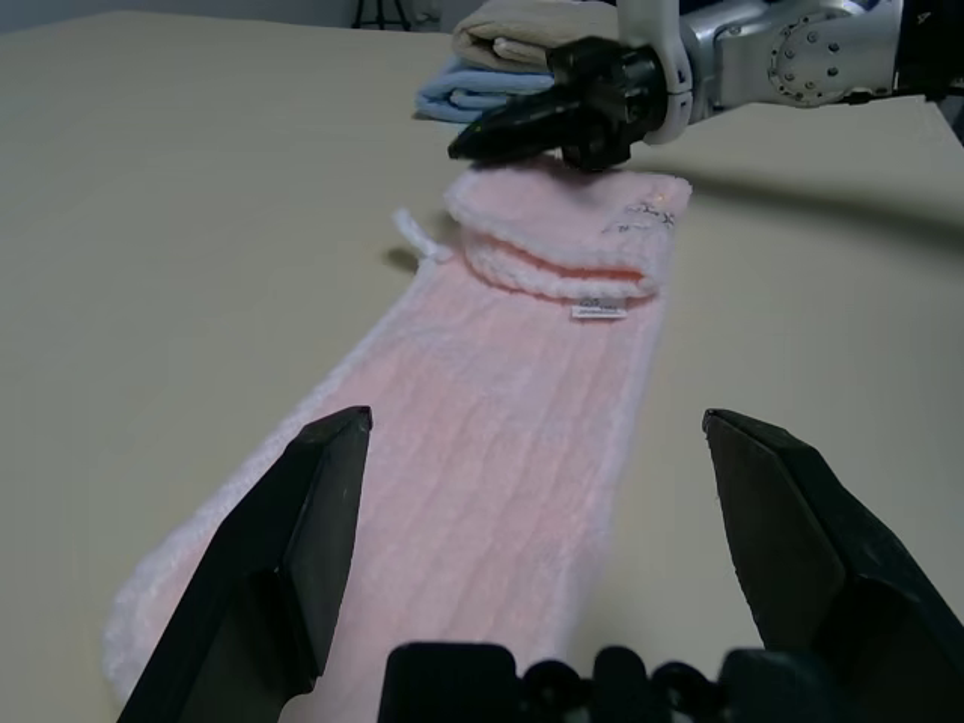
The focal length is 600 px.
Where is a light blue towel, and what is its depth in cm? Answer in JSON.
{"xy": [463, 91], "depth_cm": 51.3}
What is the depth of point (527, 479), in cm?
20.5
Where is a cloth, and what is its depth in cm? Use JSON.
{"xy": [503, 398], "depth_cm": 23.5}
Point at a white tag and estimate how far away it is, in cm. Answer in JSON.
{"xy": [591, 308], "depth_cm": 28.6}
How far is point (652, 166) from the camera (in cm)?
44.5
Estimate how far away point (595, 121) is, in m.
0.346
